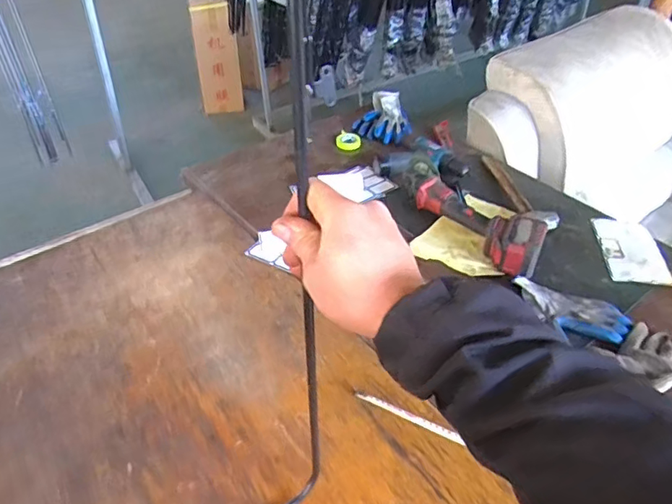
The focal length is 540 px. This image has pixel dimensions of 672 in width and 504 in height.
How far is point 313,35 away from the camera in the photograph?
7.548 feet

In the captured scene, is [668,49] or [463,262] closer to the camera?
[463,262]

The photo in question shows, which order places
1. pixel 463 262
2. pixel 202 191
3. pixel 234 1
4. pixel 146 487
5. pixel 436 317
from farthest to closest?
pixel 234 1, pixel 202 191, pixel 463 262, pixel 146 487, pixel 436 317

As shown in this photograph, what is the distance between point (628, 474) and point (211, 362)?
2.435ft

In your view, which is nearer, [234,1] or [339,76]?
[339,76]

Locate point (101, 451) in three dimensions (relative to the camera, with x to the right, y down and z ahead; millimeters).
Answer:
(-346, 295, 797)

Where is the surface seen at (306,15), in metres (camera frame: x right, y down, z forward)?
(-0.127, -1.003, 2.289)

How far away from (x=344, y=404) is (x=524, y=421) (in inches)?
22.20

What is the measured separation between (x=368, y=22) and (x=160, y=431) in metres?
1.974

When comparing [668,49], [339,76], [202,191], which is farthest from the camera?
[339,76]

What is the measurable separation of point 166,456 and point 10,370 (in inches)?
13.19

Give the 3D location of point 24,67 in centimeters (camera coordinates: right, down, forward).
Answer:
(-121.7, -72.2, 211.1)

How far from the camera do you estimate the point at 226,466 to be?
0.778m

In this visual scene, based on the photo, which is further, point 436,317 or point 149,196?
point 149,196

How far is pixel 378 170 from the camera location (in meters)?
1.342

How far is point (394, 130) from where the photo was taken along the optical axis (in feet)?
4.875

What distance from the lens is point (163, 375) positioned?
898mm

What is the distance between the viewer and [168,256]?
3.709 ft

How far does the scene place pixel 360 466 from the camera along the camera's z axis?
776 millimetres

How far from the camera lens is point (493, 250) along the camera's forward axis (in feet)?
3.533

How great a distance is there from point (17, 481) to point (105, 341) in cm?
26.1

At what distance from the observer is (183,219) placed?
1.223 metres

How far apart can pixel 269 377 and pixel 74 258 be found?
0.524m
